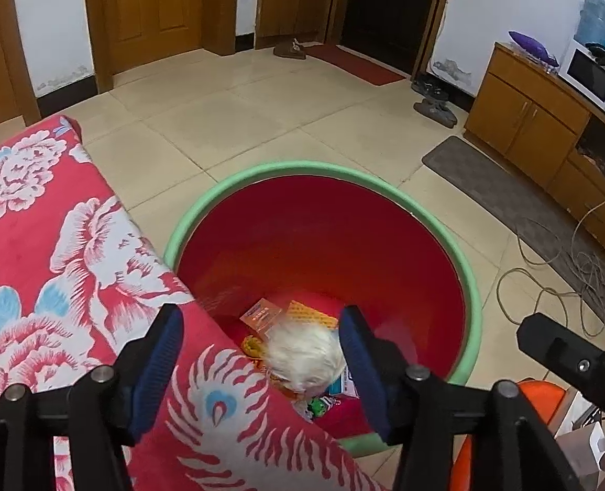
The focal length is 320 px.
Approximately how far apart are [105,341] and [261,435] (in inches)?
3.84

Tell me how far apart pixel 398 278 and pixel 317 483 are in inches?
9.56

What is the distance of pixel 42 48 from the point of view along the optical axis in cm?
93.0

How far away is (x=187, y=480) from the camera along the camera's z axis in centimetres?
11.4

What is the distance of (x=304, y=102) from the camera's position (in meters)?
1.510

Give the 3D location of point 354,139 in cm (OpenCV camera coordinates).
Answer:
(23.8, -46.3, 135.7)

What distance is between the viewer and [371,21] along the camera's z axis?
209.6 centimetres

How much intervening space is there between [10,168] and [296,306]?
1.317ft

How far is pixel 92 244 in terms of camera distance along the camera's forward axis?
0.184 meters

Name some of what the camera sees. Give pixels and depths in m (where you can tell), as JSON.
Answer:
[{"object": "grey mat", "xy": [531, 227], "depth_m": 1.196}, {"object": "wooden cabinet", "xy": [557, 133]}, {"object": "red floral cloth", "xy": [33, 248], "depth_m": 0.171}, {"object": "white crumpled wad", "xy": [306, 355], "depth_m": 0.352}]

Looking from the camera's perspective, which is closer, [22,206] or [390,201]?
[22,206]

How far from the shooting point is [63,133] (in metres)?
0.257

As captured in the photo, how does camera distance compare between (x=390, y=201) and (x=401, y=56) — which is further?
(x=401, y=56)

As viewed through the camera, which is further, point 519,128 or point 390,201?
point 519,128

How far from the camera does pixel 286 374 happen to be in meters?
0.347

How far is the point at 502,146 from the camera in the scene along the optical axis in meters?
1.425

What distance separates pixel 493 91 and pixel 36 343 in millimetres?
1834

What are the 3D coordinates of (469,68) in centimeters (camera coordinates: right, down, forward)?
(116.8, -116.1, 172.9)
